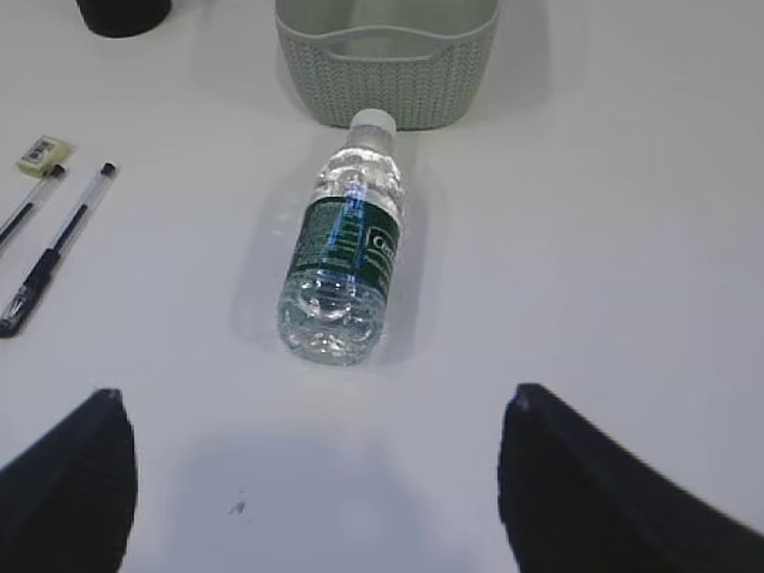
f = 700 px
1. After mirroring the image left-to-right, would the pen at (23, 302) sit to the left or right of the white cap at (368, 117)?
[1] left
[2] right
2
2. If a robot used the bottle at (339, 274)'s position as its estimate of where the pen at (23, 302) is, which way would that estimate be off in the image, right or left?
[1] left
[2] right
2
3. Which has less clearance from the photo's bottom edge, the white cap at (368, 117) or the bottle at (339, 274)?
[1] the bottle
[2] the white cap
1
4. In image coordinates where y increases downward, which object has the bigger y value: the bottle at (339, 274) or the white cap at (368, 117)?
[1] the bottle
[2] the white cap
1
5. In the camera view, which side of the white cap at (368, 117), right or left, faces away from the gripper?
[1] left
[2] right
2
